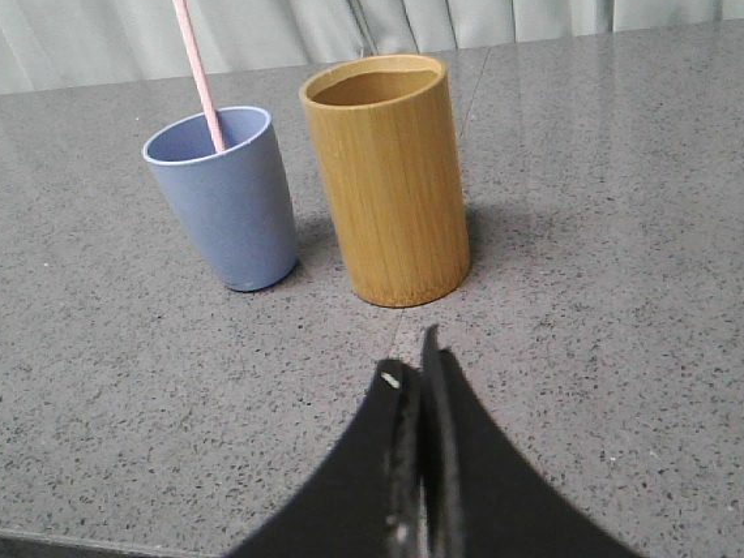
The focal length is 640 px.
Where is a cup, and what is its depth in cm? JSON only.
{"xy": [229, 196], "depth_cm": 37.7}
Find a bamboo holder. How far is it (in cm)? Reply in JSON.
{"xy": [379, 115], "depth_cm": 31.9}
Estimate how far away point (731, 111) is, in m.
0.53
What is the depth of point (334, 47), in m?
0.82
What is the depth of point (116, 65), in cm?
90.2
